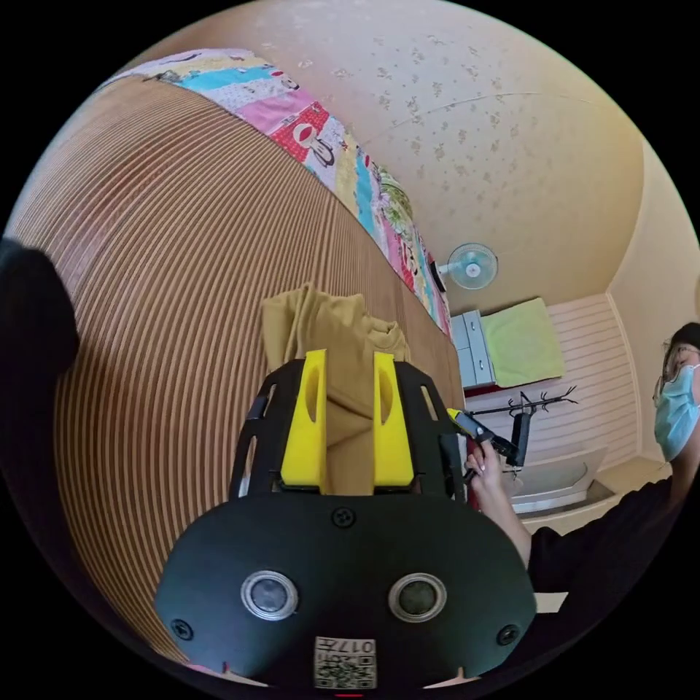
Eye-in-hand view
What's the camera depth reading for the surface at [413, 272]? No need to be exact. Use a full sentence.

Relative to the camera, the surface at [413, 272] sits at a depth of 3 feet.

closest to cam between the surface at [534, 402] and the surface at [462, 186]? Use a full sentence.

Comparing how far the surface at [534, 402] and the surface at [462, 186] are from the camera, the nearer is the surface at [462, 186].

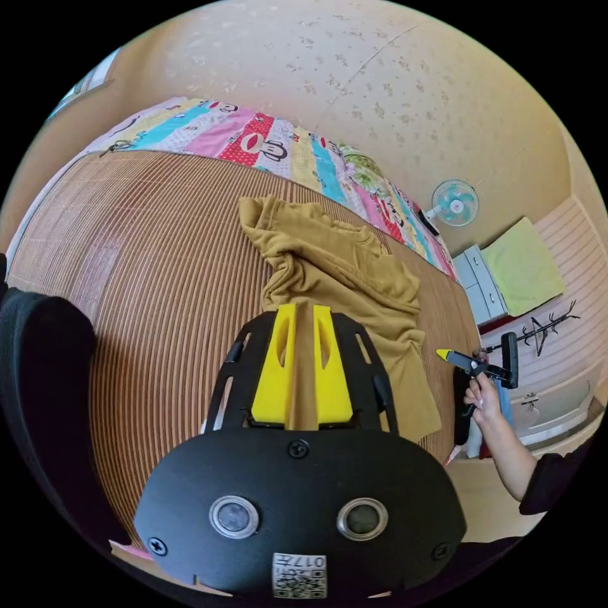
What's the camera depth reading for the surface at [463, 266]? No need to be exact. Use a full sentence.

Relative to the camera, the surface at [463, 266] sits at a depth of 5 feet.

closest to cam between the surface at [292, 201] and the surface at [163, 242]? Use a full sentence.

Comparing how far the surface at [292, 201] and the surface at [163, 242] are from the camera, the nearer is the surface at [163, 242].

